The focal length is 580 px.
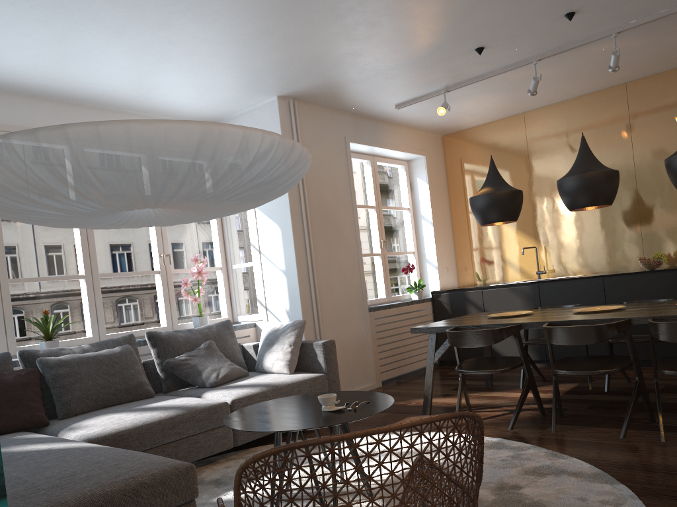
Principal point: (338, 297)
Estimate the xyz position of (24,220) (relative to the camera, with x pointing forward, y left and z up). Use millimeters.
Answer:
(2349, 1260, 311)

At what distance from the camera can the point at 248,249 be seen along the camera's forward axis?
58.2 m

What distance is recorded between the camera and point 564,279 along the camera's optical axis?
578 cm

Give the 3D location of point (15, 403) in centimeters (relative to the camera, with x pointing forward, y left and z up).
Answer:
(341, 189, -62)

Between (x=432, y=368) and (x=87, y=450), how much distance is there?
260 cm

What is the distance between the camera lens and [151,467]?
7.71ft

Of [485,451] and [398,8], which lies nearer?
[485,451]

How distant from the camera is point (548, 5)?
3949 mm

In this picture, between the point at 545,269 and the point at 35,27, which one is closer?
the point at 35,27

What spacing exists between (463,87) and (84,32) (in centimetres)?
334

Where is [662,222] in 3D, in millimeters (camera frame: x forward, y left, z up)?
(5808, -3222, 749)

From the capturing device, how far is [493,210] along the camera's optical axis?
4436 mm

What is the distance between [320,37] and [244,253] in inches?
2166

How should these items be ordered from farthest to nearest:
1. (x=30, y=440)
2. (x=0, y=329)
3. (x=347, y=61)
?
(x=347, y=61)
(x=0, y=329)
(x=30, y=440)

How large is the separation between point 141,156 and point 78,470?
1.31 m

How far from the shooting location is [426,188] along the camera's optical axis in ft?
22.9

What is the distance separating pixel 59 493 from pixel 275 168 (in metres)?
1.43

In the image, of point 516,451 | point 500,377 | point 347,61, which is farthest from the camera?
point 500,377

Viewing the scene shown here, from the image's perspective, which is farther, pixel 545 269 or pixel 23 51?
pixel 545 269

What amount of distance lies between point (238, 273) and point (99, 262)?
24.1 metres

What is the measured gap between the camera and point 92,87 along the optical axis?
4473 mm

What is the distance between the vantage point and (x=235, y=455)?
3.93 metres

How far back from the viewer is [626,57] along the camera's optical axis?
5151mm
